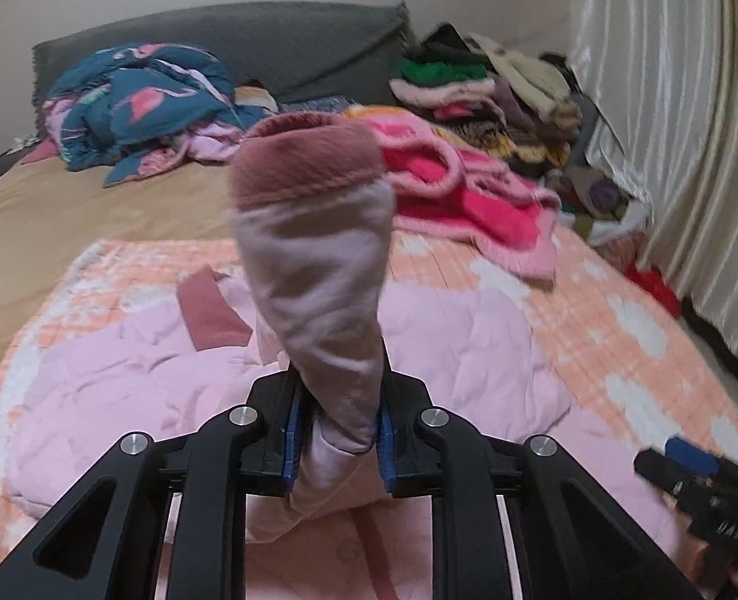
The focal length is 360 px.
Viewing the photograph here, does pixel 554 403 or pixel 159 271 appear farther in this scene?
pixel 159 271

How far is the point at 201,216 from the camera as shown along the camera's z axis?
0.637 metres

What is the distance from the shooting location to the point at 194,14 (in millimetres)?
1248

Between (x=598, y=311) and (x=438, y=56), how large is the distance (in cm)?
146.3

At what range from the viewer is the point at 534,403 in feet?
0.999

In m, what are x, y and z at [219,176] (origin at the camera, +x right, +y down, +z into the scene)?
(-0.379, -0.312, 0.815)

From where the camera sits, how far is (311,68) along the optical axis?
1.538m

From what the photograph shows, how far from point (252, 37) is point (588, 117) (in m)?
1.785

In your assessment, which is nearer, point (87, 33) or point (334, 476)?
point (334, 476)

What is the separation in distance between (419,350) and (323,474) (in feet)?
0.840

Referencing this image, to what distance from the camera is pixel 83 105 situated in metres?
0.834

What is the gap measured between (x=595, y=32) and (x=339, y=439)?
213.6 centimetres

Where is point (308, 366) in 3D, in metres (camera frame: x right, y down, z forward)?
(-0.012, 0.014, 0.072)

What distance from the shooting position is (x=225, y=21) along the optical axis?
129.8cm

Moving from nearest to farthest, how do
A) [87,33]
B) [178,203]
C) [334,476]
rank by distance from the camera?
[334,476] < [178,203] < [87,33]

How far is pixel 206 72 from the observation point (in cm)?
101.4

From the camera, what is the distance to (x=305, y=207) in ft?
0.196
